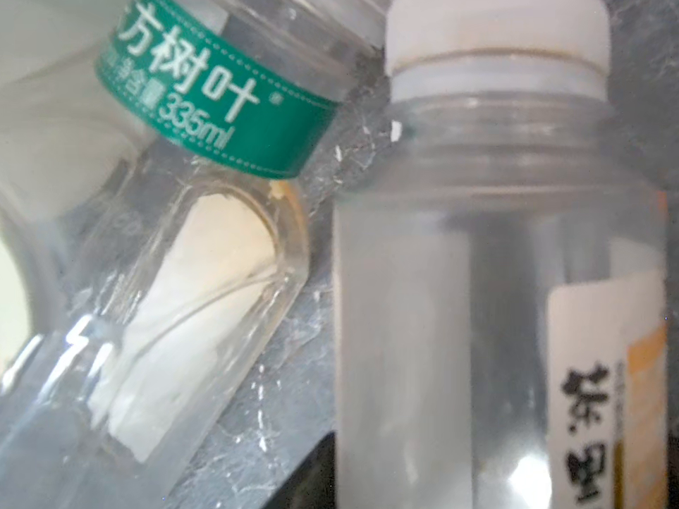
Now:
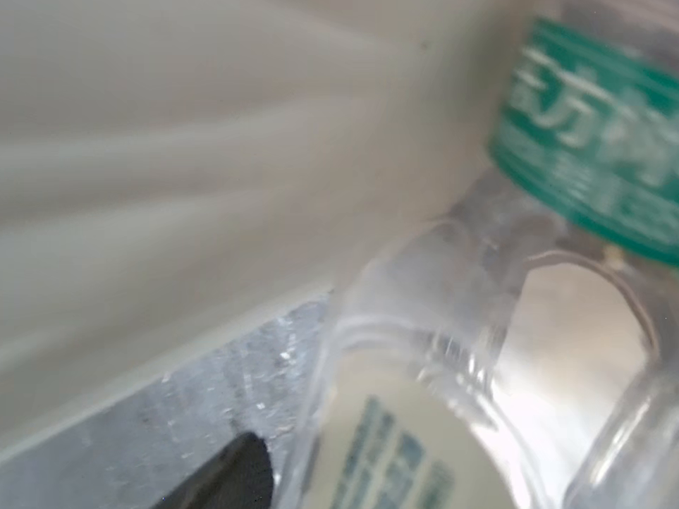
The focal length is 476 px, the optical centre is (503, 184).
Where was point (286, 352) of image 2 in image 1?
out of view
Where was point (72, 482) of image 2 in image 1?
out of view
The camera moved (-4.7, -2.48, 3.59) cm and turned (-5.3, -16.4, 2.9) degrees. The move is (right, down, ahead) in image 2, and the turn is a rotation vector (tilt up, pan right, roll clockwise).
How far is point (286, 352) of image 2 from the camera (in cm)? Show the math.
Same point in image 1: out of view, so can't triangulate
Estimated depth ≈ 16.4 cm
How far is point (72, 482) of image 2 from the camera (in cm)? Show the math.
Same point in image 1: out of view, so can't triangulate
Estimated depth ≈ 27.4 cm
